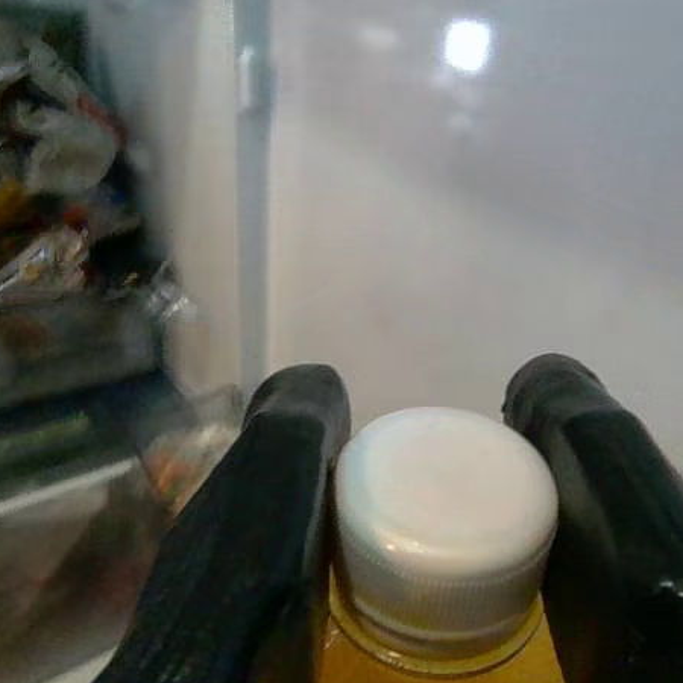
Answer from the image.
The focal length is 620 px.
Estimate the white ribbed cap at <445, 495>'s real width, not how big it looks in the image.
2.4 centimetres
